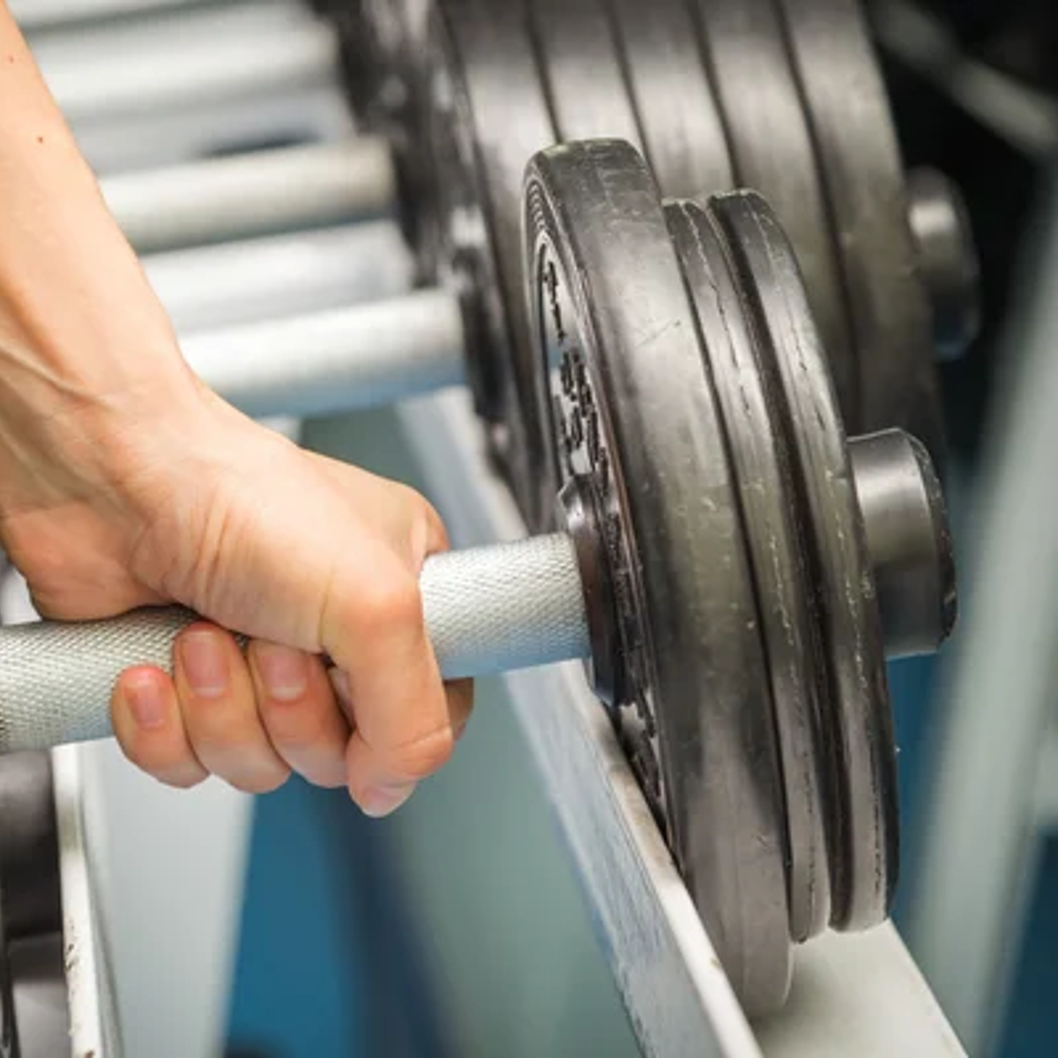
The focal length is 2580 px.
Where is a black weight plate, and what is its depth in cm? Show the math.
Pixel: (662, 546)
Edges: (583, 149), (765, 1006)
Apparent size = sqrt((765 - 583)^2 + (1006 - 149)^2) = 876 px
Real size: about 19.4 cm
Depth = focal length * real size / apparent size = 2580 * 19.4 / 876 = 57.1 cm
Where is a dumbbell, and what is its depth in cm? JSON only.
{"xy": [633, 588], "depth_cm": 58.0}
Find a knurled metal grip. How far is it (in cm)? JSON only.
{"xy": [99, 651], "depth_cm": 61.3}
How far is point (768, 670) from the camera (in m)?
0.565
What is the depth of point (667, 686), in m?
0.565
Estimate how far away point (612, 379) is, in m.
0.569
